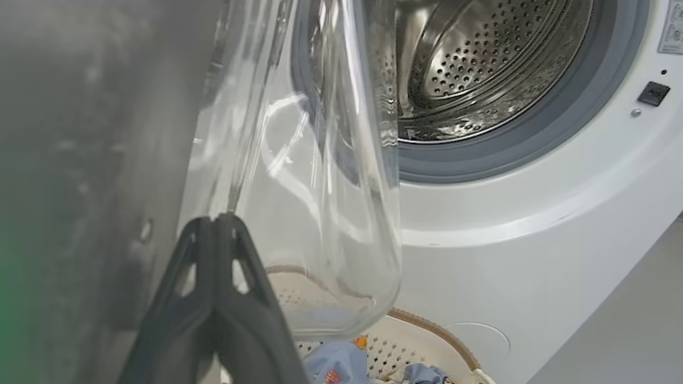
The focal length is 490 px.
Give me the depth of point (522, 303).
Point (522, 303) lies at roughly 65.0 centimetres from the camera.
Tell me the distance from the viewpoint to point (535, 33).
The distance from the camera to point (535, 33) is 49.3 centimetres.
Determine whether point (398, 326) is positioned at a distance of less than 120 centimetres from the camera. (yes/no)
yes
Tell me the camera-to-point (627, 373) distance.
The camera sees point (627, 373) at a depth of 89.9 centimetres.
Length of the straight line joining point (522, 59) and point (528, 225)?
In the real scene, point (522, 59) and point (528, 225) are separated by 18.1 centimetres, point to point.
